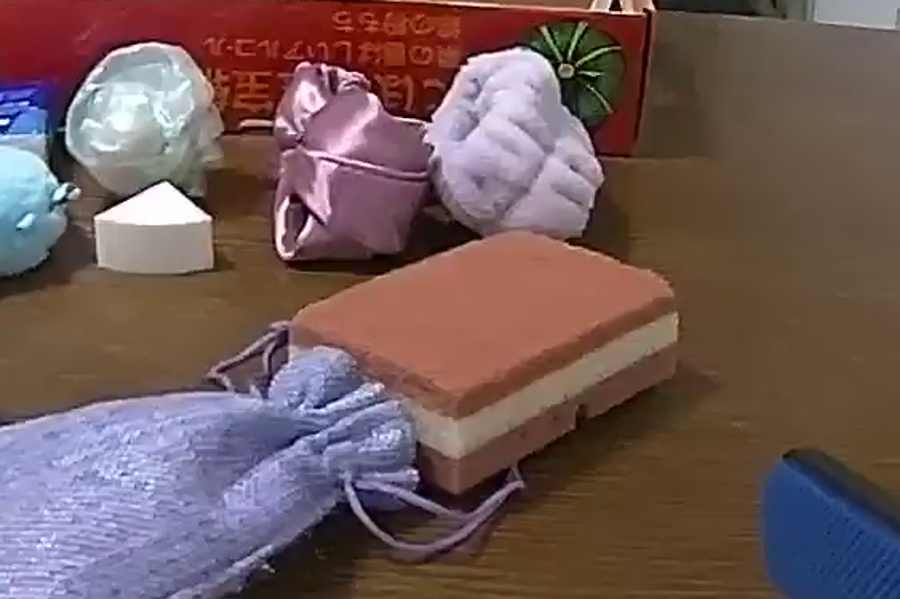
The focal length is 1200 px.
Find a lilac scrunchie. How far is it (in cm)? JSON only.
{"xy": [515, 142], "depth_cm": 43.3}
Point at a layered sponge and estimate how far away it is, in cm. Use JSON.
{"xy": [507, 350], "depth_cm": 31.4}
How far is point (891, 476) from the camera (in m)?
0.32
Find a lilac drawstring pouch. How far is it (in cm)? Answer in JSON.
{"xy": [152, 510], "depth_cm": 24.1}
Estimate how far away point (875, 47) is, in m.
0.79
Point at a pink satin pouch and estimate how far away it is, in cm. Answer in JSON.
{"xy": [347, 158], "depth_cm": 43.3}
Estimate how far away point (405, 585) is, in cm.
27.6
